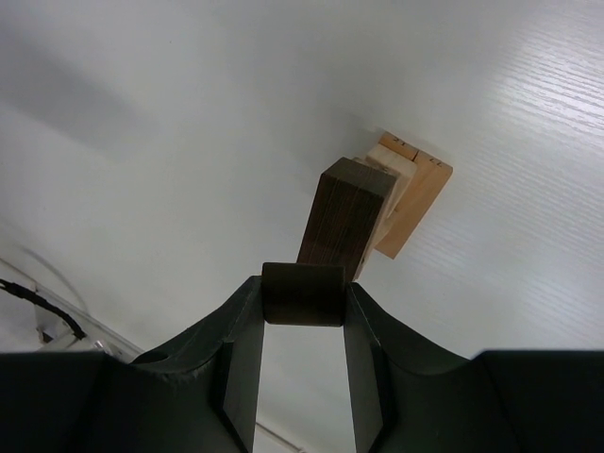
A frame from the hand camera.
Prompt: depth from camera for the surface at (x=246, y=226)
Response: Approximately 0.325 meters.

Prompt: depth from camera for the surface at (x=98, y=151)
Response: Approximately 0.357 meters.

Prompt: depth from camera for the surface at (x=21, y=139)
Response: Approximately 0.396 meters.

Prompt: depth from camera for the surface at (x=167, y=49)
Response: Approximately 0.281 meters.

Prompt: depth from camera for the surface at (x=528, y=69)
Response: Approximately 0.201 meters.

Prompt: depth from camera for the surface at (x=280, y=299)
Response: Approximately 0.132 meters.

